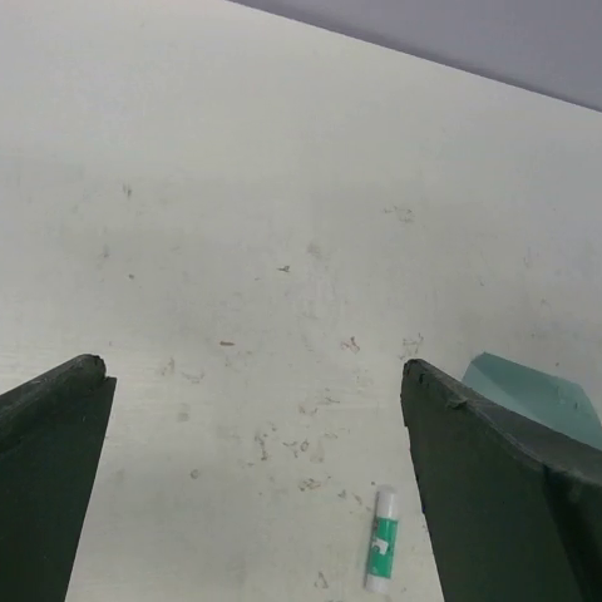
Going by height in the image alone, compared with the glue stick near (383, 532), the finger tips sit higher.
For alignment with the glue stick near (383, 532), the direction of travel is right.
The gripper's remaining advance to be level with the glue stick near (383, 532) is 0.066 meters.
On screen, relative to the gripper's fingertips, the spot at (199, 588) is lower.
